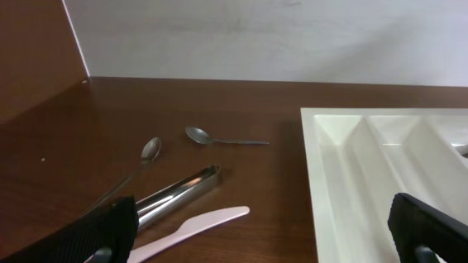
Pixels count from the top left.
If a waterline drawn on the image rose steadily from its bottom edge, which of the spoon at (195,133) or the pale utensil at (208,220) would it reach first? the pale utensil
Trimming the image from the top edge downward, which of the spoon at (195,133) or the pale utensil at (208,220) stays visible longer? the pale utensil
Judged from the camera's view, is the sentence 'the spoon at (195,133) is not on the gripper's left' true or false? false
